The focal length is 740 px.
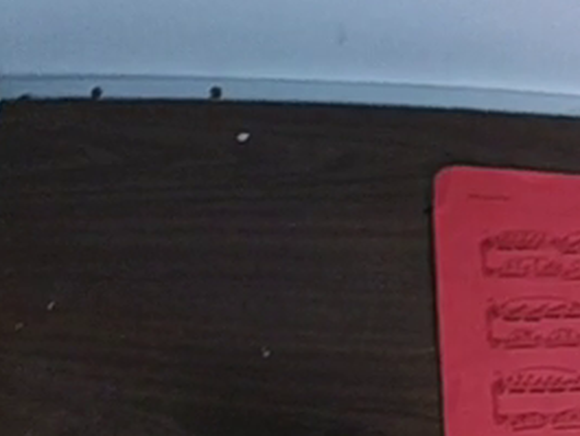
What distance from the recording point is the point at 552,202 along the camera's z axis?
0.459 metres

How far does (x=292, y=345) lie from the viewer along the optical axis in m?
0.427

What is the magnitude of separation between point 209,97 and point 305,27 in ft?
0.296

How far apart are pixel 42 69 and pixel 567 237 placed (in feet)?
1.387

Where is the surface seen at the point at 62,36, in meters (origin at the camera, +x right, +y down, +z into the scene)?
(-0.178, -0.136, 0.540)

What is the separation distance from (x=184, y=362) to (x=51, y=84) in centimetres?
26.8

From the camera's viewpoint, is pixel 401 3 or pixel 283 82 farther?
pixel 283 82

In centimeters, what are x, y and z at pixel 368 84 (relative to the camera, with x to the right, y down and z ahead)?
(5.6, -9.8, 53.3)

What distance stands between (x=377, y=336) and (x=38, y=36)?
13.55 inches

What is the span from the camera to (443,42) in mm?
498

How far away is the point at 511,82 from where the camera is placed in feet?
1.707

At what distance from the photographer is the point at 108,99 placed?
0.544m

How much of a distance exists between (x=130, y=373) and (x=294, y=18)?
258mm

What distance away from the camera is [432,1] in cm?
47.0

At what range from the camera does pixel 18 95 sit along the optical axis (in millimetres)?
568

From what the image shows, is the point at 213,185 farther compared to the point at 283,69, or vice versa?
the point at 283,69

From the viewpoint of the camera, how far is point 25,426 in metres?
0.414

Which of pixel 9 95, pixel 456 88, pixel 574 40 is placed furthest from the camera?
pixel 9 95

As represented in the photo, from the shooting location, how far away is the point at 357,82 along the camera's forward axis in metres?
0.538

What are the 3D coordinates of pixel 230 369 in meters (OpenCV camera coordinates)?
(-0.036, 0.086, 0.422)

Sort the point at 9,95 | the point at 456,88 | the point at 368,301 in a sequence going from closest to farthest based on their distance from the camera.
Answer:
the point at 368,301
the point at 456,88
the point at 9,95

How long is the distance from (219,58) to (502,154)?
0.219 m

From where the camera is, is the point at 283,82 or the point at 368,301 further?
the point at 283,82
